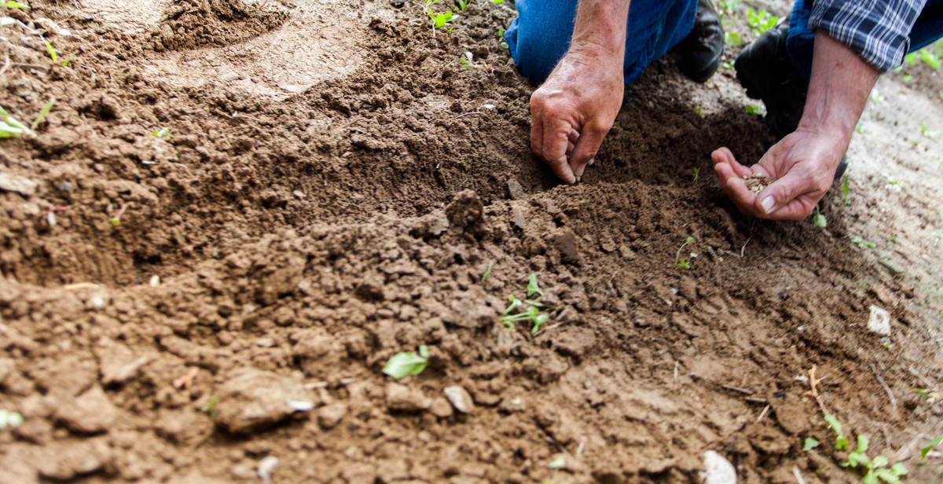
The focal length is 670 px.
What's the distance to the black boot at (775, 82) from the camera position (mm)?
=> 838
